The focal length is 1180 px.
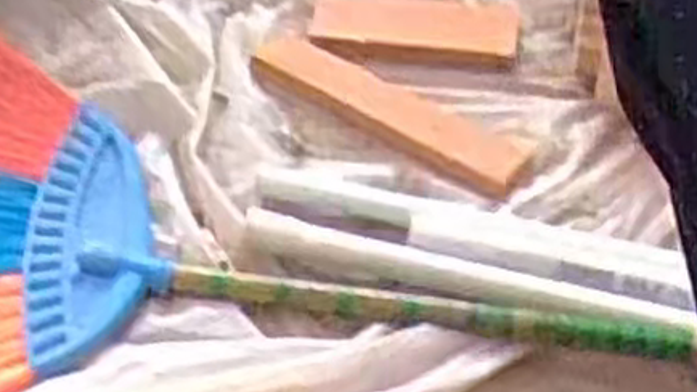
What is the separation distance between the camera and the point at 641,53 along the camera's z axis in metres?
0.465

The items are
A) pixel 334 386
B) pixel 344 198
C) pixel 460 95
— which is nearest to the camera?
pixel 334 386

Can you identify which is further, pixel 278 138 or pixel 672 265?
pixel 278 138

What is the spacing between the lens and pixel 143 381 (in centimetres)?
65.5

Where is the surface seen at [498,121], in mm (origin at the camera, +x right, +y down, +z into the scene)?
(106, -53, 831)

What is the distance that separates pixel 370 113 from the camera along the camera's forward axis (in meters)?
0.828

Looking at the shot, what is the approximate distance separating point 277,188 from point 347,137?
0.068 m

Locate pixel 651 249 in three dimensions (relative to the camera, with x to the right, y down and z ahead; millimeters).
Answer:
(189, 34, 732)

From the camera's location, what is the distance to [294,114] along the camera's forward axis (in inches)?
32.36

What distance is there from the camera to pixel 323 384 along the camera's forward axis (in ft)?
2.168

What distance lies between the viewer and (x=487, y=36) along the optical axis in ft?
2.937

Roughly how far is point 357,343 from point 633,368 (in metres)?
0.162

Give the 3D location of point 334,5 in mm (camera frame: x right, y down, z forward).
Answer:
(-10, -144, 896)

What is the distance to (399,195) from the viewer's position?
767 mm

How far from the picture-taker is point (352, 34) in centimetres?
87.8

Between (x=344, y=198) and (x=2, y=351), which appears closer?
(x=2, y=351)

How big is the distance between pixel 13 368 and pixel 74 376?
0.120ft

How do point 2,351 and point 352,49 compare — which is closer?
point 2,351

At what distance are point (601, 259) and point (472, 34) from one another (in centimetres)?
24.7

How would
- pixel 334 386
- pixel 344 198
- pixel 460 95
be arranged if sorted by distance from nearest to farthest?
pixel 334 386, pixel 344 198, pixel 460 95

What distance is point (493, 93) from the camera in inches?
33.44

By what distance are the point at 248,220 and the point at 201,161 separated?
0.067 meters

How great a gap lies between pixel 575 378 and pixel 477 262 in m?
0.094
